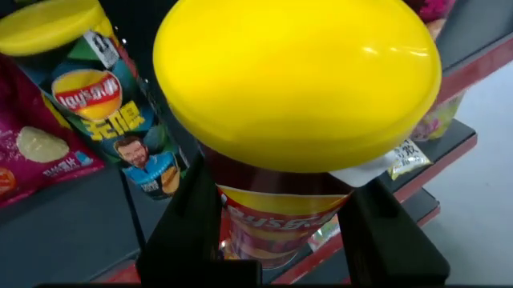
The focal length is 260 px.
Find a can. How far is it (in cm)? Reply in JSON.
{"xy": [62, 46], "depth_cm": 15.9}
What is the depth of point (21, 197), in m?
0.344
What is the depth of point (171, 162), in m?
0.263
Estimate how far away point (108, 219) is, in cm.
30.5
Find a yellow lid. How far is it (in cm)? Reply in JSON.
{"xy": [298, 78], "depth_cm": 5.8}
